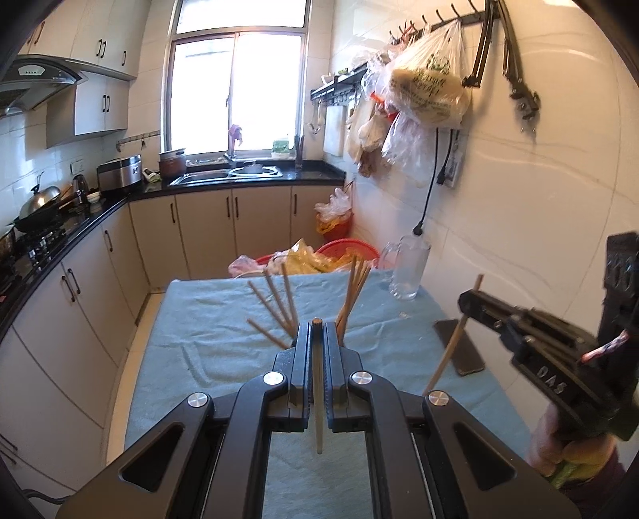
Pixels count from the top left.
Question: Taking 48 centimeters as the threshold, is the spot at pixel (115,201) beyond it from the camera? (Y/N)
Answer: Y

